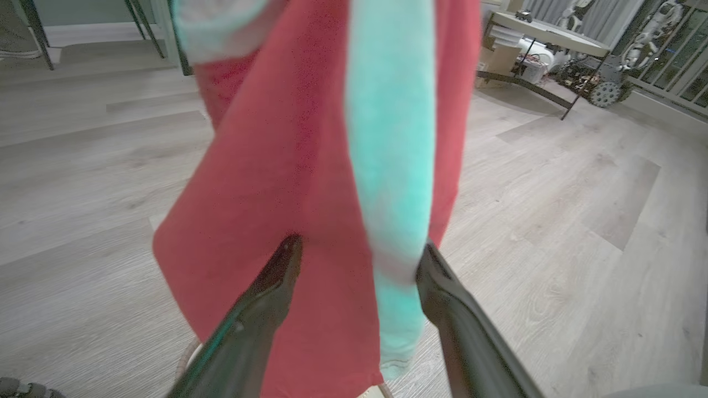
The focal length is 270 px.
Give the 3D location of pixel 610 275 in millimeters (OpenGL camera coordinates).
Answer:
(841, -248, -889)

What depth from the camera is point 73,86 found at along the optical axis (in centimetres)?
122.2

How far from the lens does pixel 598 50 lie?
157.2 cm

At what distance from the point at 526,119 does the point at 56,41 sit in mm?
2986

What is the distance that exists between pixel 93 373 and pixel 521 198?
53.44 inches

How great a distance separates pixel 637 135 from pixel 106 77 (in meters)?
3.458

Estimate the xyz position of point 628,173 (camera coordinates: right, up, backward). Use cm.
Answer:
(152.5, 14.5, -149.7)

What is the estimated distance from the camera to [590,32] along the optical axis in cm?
270.6

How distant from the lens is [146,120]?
110.8cm

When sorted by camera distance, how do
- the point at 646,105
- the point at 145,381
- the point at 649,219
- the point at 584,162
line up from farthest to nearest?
the point at 646,105 → the point at 584,162 → the point at 649,219 → the point at 145,381

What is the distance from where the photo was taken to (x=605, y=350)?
0.683 meters

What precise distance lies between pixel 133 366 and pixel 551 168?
169.2cm

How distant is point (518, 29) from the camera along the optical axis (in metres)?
1.731

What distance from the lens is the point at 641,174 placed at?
1515 mm

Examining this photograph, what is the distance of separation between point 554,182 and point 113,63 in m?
2.332

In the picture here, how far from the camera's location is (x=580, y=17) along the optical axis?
2.465 metres

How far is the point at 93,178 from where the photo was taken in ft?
2.706

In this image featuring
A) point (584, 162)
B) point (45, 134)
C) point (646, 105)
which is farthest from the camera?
point (646, 105)

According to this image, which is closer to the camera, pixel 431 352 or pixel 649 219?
pixel 431 352

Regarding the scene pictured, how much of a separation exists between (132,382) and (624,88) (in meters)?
3.844

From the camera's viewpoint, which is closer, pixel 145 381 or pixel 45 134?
pixel 145 381

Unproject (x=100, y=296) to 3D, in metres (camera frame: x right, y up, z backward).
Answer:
(-0.544, -0.208, -0.581)

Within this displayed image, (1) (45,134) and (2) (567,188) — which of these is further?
(2) (567,188)
